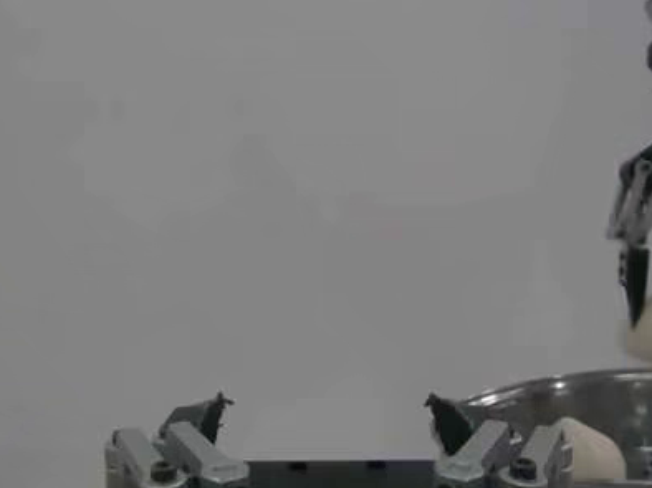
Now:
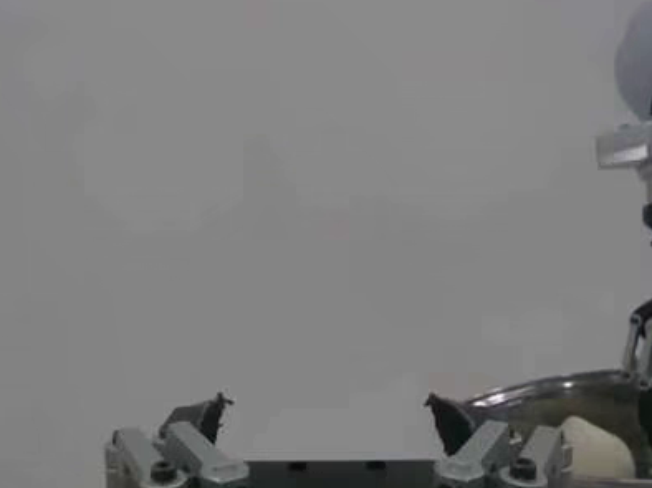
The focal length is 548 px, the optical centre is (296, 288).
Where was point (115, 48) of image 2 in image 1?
[109, 51]
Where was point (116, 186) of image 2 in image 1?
[111, 188]
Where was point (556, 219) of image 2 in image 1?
[549, 220]
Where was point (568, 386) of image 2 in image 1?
[559, 387]
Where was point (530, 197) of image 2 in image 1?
[523, 199]
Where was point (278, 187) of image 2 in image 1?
[273, 189]
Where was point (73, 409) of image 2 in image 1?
[68, 411]
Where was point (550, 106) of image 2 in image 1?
[542, 109]
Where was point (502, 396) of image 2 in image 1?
[494, 397]
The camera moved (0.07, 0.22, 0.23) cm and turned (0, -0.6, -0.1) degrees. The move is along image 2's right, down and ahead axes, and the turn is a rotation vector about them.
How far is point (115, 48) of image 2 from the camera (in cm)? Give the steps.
Same point in image 1: (109, 51)
Lens distortion: small
Without the rotation = (109, 51) rotated by (0, 0.6, 0.1) degrees = (116, 52)
Disparity in y = 52 − 48 = 4 px, too small to triangulate
Estimated depth ≈ 66.2 cm
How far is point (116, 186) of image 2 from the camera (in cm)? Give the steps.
Same point in image 1: (111, 188)
Lens distortion: small
Without the rotation = (111, 188) rotated by (0, 0.6, 0.1) degrees = (118, 188)
Disparity in x = 118 − 116 = 2 px, too small to triangulate
Estimated depth ≈ 67.2 cm
